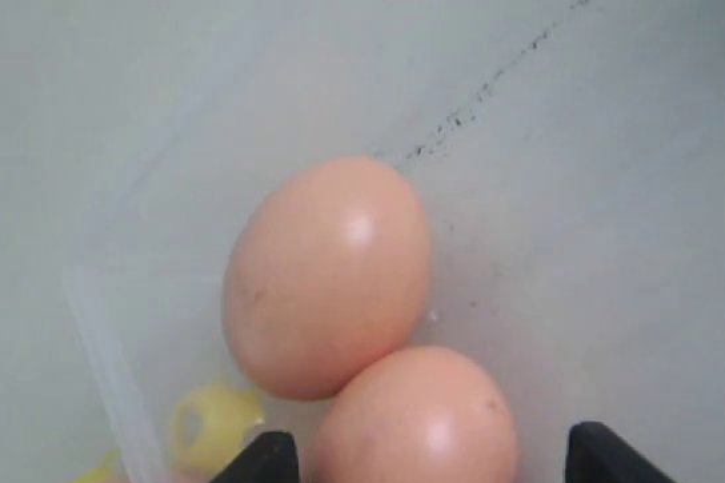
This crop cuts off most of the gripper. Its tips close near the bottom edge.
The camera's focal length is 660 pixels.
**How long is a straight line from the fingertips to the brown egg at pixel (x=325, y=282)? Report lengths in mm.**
42 mm

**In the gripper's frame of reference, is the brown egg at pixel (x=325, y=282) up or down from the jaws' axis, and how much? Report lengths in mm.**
up 32 mm

